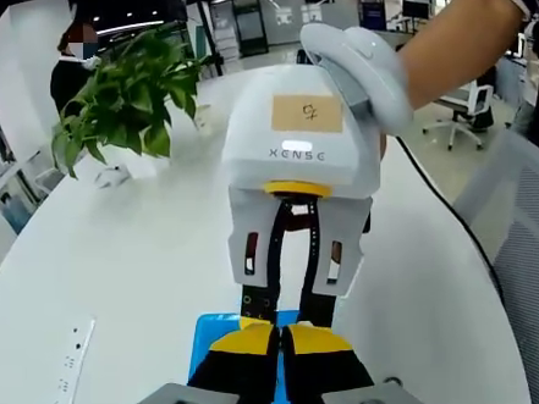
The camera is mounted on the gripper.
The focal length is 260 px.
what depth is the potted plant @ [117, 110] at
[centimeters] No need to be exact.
41 centimeters.
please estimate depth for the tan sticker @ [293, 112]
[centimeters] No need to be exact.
9 centimeters.
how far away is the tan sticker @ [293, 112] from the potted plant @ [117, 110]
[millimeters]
474 millimeters.
